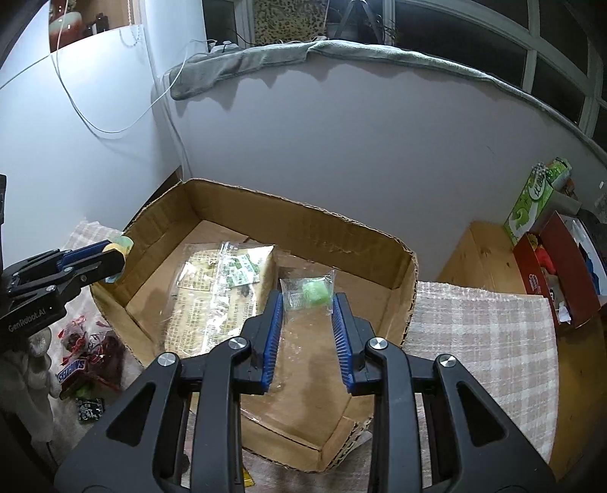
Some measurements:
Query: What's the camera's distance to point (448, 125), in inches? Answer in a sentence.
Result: The distance between the camera and point (448, 125) comes out to 17.0 inches.
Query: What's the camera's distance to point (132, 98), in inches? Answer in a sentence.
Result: The distance between the camera and point (132, 98) comes out to 16.0 inches.
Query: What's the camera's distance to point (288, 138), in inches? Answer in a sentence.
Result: The distance between the camera and point (288, 138) comes out to 22.1 inches.
